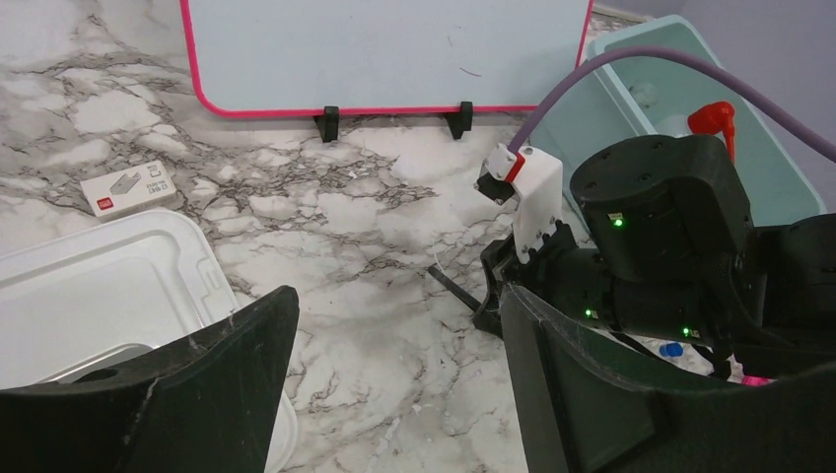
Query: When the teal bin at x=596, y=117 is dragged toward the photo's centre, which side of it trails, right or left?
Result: right
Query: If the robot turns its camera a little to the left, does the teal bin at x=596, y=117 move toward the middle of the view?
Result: no
